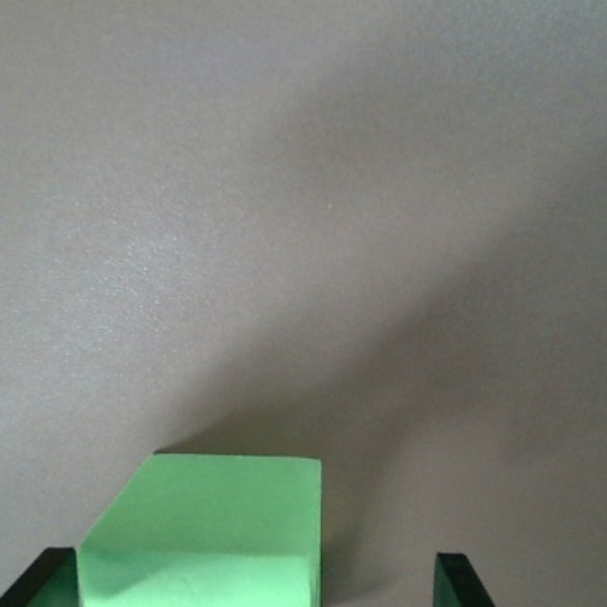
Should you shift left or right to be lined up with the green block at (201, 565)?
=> Left, no doubt.
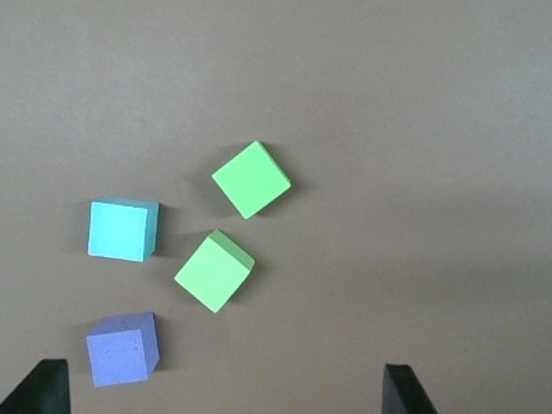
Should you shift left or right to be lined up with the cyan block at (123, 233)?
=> Left, no doubt.
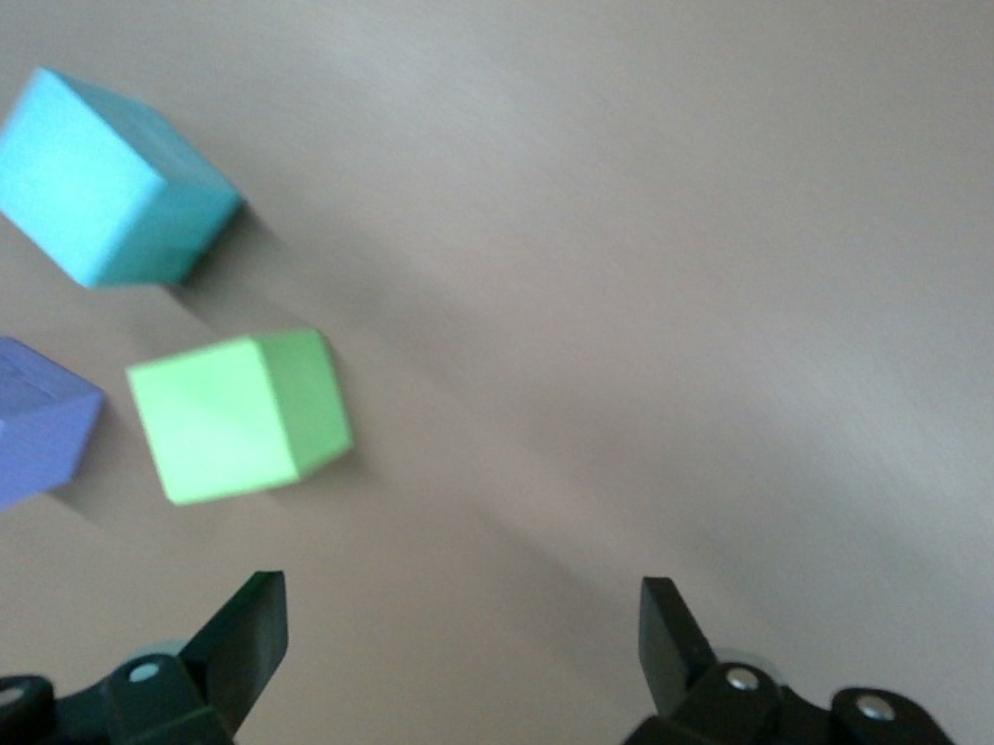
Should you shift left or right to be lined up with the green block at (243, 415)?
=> Left, no doubt.
